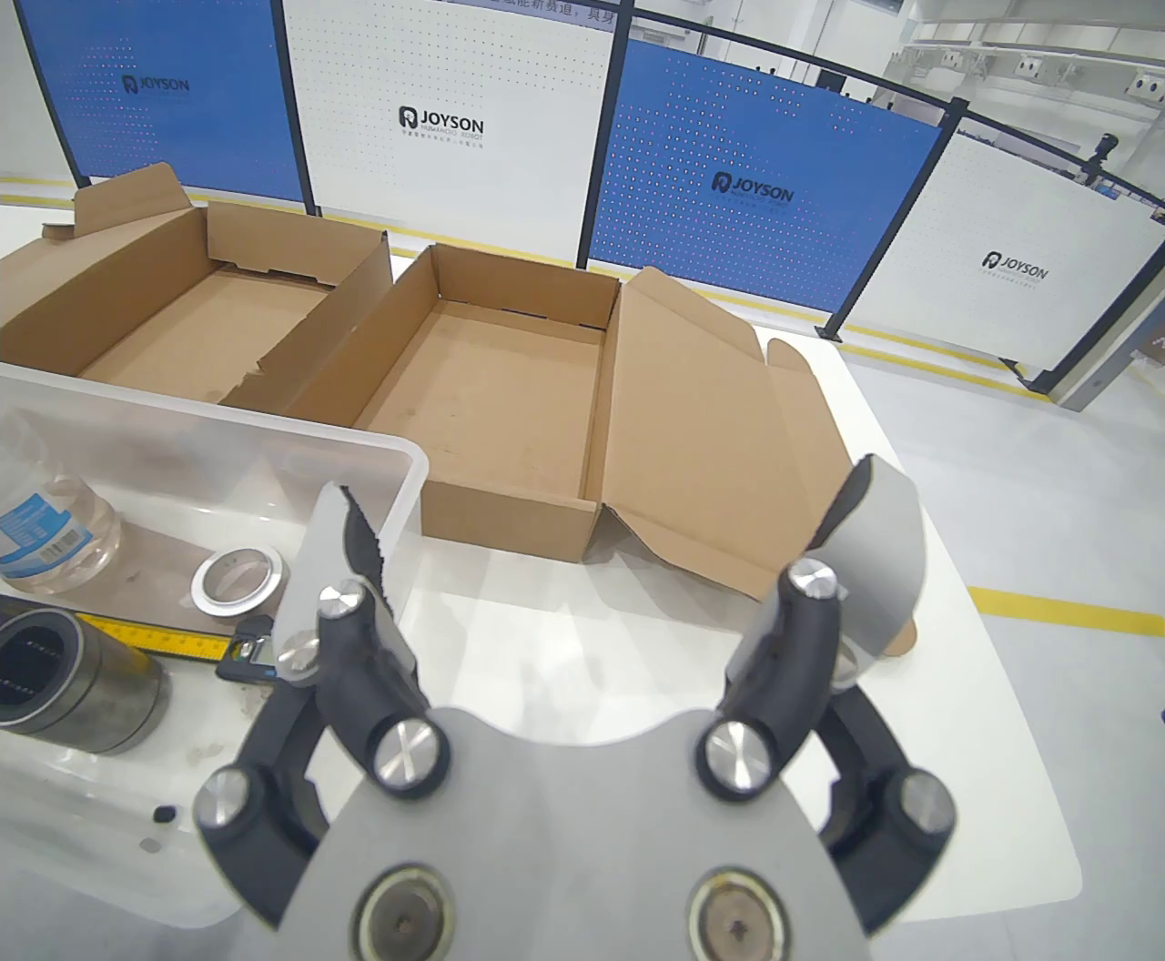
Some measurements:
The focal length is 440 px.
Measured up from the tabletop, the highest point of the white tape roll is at 0.7 in.
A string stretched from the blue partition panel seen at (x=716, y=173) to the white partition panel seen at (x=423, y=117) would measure 55.4 in.
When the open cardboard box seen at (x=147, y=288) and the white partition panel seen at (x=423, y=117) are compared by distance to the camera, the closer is the open cardboard box.
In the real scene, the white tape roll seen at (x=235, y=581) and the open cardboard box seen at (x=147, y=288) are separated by 14.2 in, point to point.
